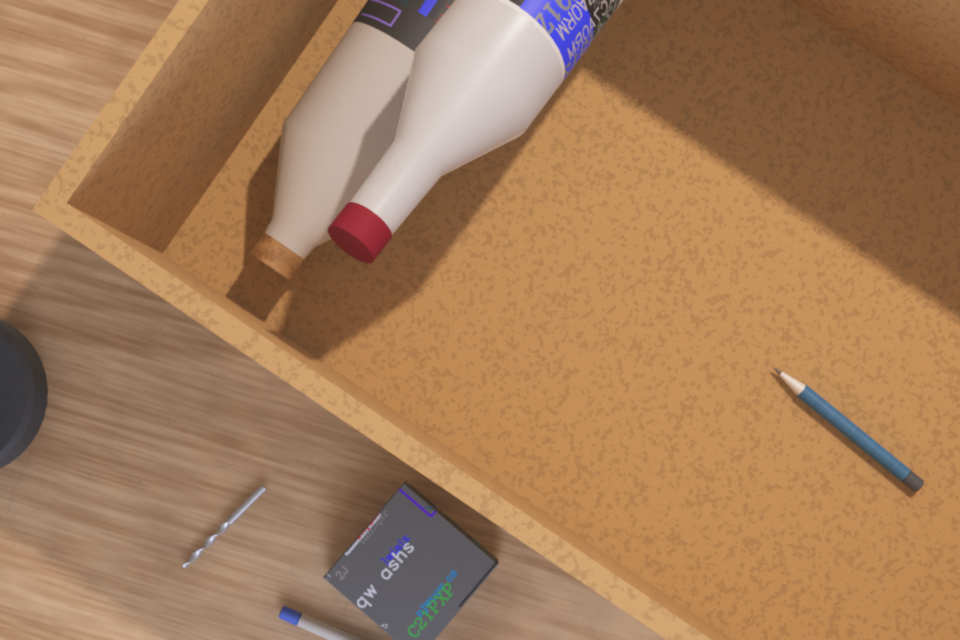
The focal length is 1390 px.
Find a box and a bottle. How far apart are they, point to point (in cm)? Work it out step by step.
Box: at (411, 567), depth ~ 88.2 cm
Bottle: at (467, 102), depth ~ 74.4 cm
Gap across the image ~ 27.5 cm
Depth gap = 88.2 - 74.4 = 13.8 cm
Distance = sqrt(gap across the image**2 + depth gap**2) = sqrt(27.5**2 + 13.8**2) = 30.8 cm
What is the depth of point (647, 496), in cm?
91.1
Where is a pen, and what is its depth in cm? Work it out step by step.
Position in the image: (853, 433)
Edges: (774, 368), (920, 487)
Span in pixels = sqrt((920 - 774)**2 + (487 - 368)**2) = 188 px
Physical span ~ 12.0 cm
Depth = focal length * physical span / span in pixels = 1390 * 12.0 / 188 = 88.7 cm
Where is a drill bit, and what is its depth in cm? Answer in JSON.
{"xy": [227, 523], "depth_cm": 90.8}
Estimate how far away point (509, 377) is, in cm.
91.7
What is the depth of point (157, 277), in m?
0.70
